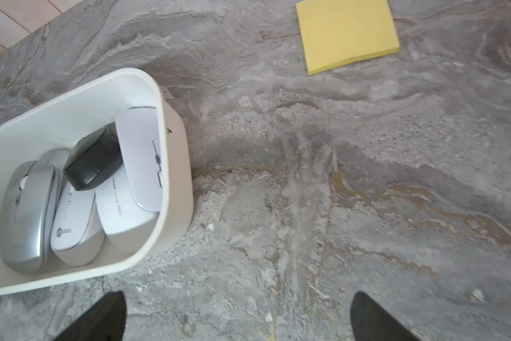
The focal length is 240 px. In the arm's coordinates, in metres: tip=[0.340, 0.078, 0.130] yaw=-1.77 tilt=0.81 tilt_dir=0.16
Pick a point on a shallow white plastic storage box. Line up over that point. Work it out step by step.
Shallow white plastic storage box: pixel (52, 127)
Going straight down, the gripper lands at: (288, 271)
Offset right in the image ≈ -0.252 m
Offset up in the image ≈ 0.138 m
Image right, in the arm's axes = (cos(yaw), sin(yaw)) = (cos(-1.77), sin(-1.77)) = (-0.198, -0.980)
Image up, in the arm's axes = (-sin(yaw), cos(yaw)) = (0.980, -0.198)
Move = offset right · image right + offset up · image up = -0.252 · (-0.198, -0.980) + 0.138 · (0.980, -0.198) = (0.185, 0.220) m
Goal = tip + move = (0.340, 0.078) + (0.185, 0.220) = (0.525, 0.298) m
Distance to move = √(0.185² + 0.220²) = 0.287 m
Lined up already (within 0.02 m)? 0.287 ≥ 0.02, so no
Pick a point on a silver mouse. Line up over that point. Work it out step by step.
Silver mouse: pixel (28, 207)
Going straight down, the gripper lands at: (288, 271)
Offset right in the image ≈ -0.270 m
Offset up in the image ≈ 0.054 m
Image right, in the arm's axes = (cos(yaw), sin(yaw)) = (cos(-1.77), sin(-1.77)) = (-0.198, -0.980)
Image up, in the arm's axes = (-sin(yaw), cos(yaw)) = (0.980, -0.198)
Move = offset right · image right + offset up · image up = -0.270 · (-0.198, -0.980) + 0.054 · (0.980, -0.198) = (0.106, 0.254) m
Goal = tip + move = (0.340, 0.078) + (0.106, 0.254) = (0.446, 0.332) m
Distance to move = √(0.106² + 0.254²) = 0.275 m
Lined up already (within 0.02 m)? 0.275 ≥ 0.02, so no
